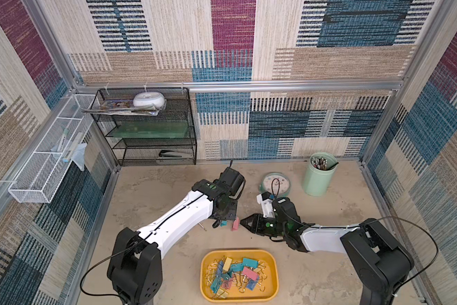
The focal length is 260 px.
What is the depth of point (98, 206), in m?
1.13
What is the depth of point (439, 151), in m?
0.82
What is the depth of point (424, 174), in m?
0.90
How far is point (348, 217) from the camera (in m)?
1.03
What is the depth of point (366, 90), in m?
1.01
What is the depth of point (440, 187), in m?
0.83
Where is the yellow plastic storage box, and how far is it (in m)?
(226, 276), 0.837 m
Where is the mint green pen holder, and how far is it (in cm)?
(317, 182), 105.3 cm
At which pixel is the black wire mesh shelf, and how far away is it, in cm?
(155, 125), 107.4 cm
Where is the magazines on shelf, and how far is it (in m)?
(110, 107), 0.928 m
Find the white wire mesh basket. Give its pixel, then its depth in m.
(38, 181), 0.712 m
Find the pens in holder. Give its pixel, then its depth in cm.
(321, 163), 97.7 cm
